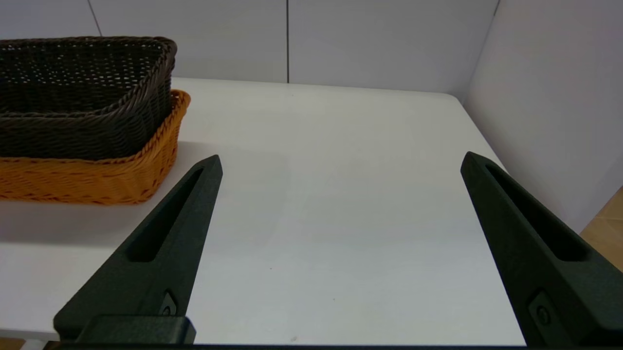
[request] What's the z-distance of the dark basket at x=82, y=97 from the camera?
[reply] 48.7 cm
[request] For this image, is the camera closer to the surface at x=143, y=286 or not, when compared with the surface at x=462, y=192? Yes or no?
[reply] yes
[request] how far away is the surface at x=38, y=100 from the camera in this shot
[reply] 48.8 cm
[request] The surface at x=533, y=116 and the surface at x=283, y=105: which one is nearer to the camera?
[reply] the surface at x=533, y=116
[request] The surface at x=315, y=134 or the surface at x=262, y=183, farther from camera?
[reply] the surface at x=315, y=134
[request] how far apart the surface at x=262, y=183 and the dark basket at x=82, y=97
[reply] 32.6 cm
